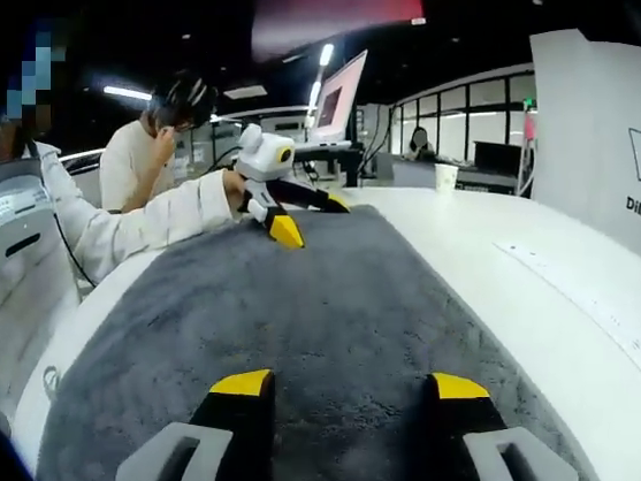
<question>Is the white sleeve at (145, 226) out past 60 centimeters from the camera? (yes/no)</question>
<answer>no</answer>
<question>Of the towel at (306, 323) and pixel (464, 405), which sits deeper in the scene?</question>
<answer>Depth comparison of the towel at (306, 323) and pixel (464, 405): the farther is the towel at (306, 323).</answer>
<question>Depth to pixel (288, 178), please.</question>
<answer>Pixel (288, 178) appears at a camera distance of 39.5 centimeters.</answer>
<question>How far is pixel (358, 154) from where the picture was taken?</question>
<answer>The camera is separated from pixel (358, 154) by 68.3 centimeters.</answer>
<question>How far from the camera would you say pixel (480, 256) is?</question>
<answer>The depth of pixel (480, 256) is 25.2 centimeters.</answer>
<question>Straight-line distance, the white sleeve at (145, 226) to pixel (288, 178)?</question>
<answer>Measured point to point, the white sleeve at (145, 226) and pixel (288, 178) are 25.4 centimeters apart.</answer>
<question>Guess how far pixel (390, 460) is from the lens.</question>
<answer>The distance from the camera to pixel (390, 460) is 6.7 centimeters.</answer>
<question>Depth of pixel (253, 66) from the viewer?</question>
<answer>Seen from the camera, pixel (253, 66) lies at a depth of 378.3 centimeters.</answer>
